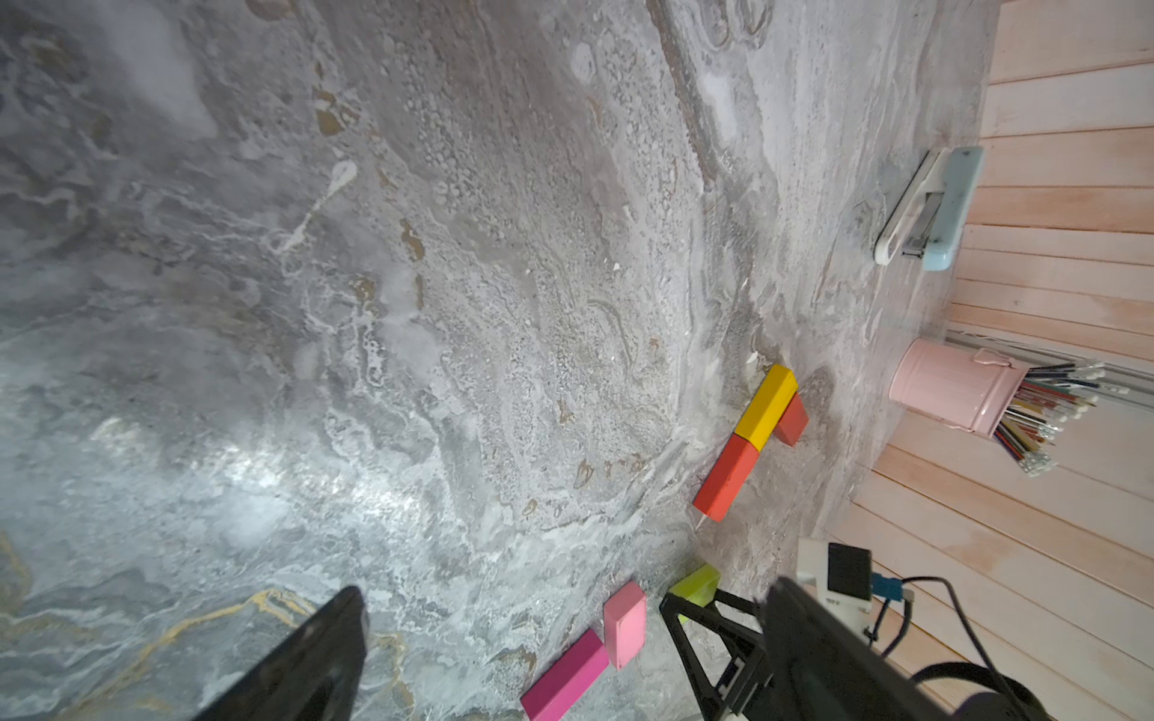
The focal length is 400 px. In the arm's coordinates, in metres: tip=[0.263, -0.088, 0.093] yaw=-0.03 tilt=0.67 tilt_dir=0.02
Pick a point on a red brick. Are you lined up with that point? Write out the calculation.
Red brick: pixel (727, 479)
Where the gripper would land, going straight down: (435, 438)
Offset right in the image ≈ 0.199 m
Offset up in the image ≈ -0.109 m
Image right, in the arm's axes = (cos(yaw), sin(yaw)) = (cos(-0.03), sin(-0.03)) = (1.000, -0.030)
Image up, in the arm's axes = (-sin(yaw), cos(yaw)) = (0.030, 1.000)
Move = offset right × image right + offset up × image up = 0.199 × (1.000, -0.030) + (-0.109) × (0.030, 1.000) = (0.196, -0.115) m
New position = tip + move = (0.263, -0.088) + (0.196, -0.115) = (0.459, -0.203) m
Length of the move = √(0.196² + (-0.115)²) = 0.227 m
Lined up (within 0.02 m)? 0.227 ≥ 0.02, so no
